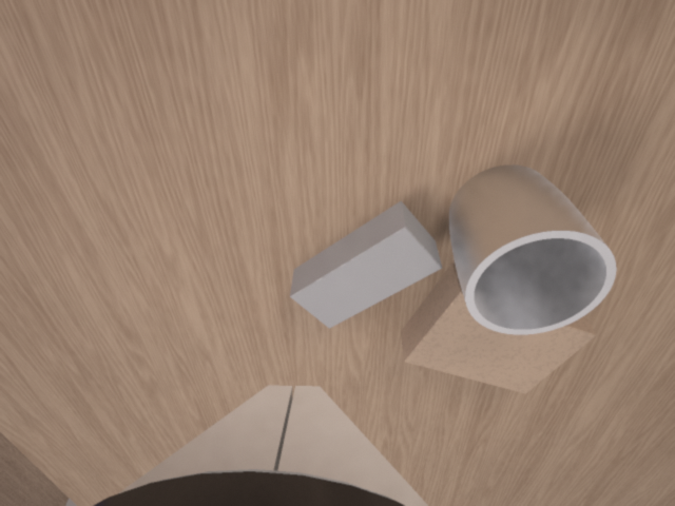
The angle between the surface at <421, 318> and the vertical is 0°.
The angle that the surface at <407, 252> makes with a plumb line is 90°.
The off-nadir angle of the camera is 39°.
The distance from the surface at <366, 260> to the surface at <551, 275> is 10.6 cm.
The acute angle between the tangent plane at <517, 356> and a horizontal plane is 0°.
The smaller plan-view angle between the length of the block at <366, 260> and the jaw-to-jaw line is 41°.
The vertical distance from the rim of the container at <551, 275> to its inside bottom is 6.3 cm.
